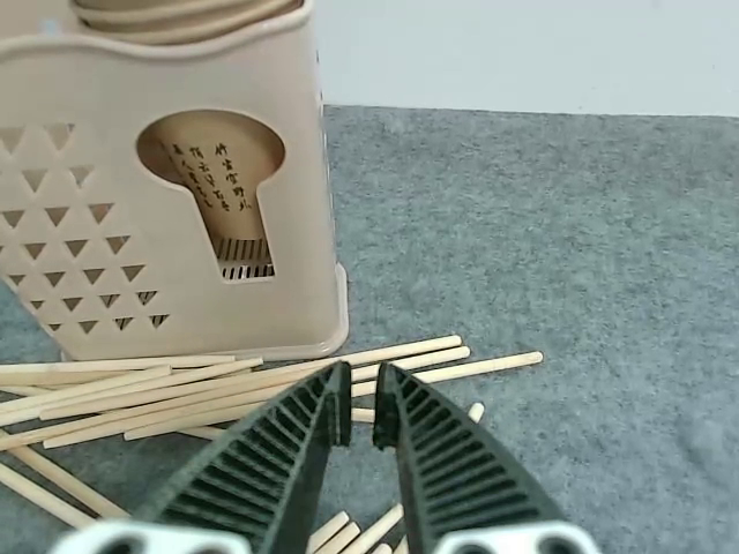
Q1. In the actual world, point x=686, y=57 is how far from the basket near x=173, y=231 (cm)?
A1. 39.4

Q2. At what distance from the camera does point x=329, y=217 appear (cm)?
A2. 21.9

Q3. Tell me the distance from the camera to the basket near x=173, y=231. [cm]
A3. 19.9

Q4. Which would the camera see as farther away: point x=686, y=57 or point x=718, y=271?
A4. point x=686, y=57

